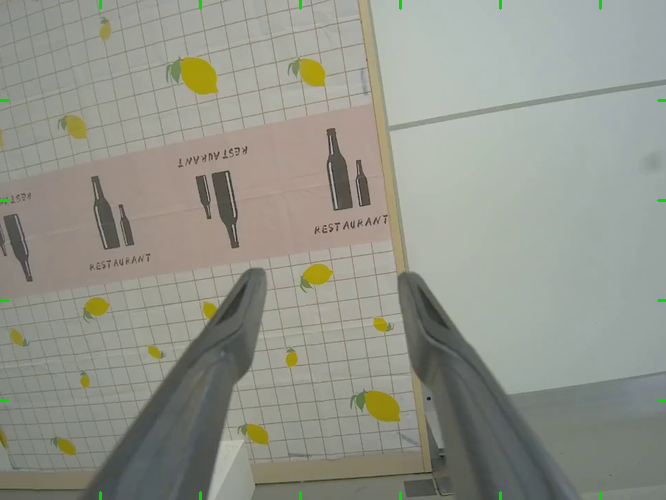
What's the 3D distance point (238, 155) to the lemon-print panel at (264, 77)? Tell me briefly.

Straight line: 7.3 inches.

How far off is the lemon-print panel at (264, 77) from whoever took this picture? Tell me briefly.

Depth: 30.1 inches.

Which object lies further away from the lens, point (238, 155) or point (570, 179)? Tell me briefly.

The more distant is point (570, 179).

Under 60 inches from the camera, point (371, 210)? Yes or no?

yes

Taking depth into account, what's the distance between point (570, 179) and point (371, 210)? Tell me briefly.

Best guess: 22.5 inches.

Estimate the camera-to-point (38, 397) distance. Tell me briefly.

About 36.5 inches from the camera.

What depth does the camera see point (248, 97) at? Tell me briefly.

Looks like 30.4 inches.

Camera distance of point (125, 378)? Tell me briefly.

35.2 inches.

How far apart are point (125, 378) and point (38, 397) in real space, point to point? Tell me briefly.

12.0 inches

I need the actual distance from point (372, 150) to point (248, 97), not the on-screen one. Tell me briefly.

Around 12.2 inches.

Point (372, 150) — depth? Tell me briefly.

30.3 inches, roughly.

